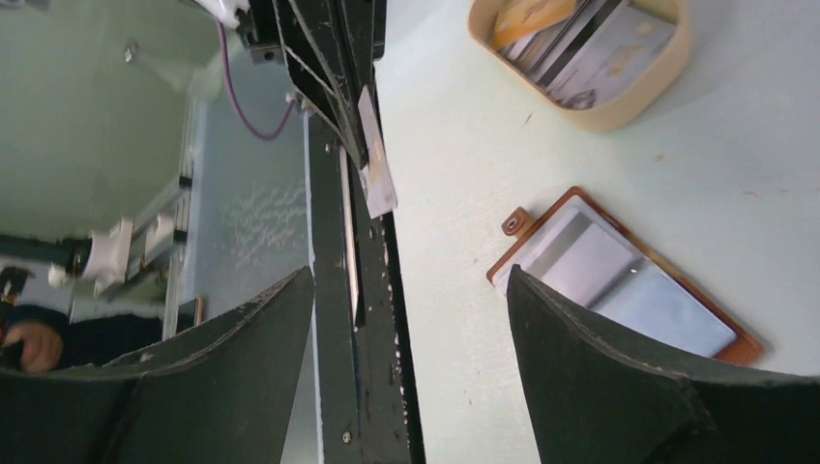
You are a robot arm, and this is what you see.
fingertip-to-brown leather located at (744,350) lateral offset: 0.19 metres right
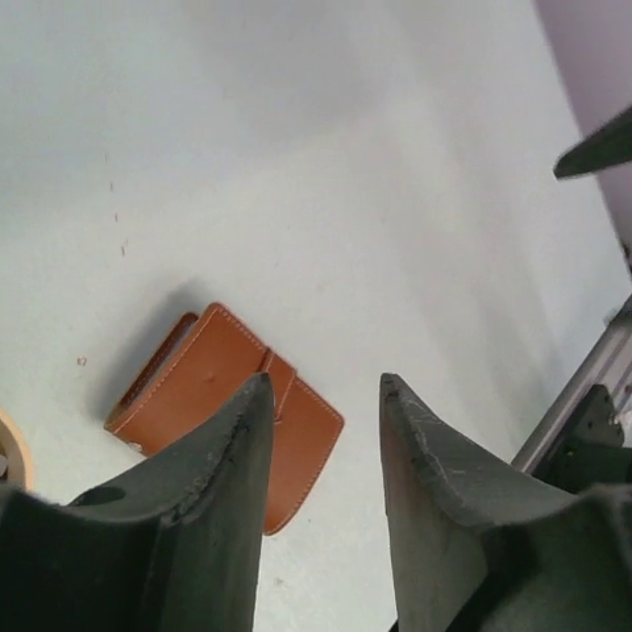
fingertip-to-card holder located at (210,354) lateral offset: 0.06 metres left
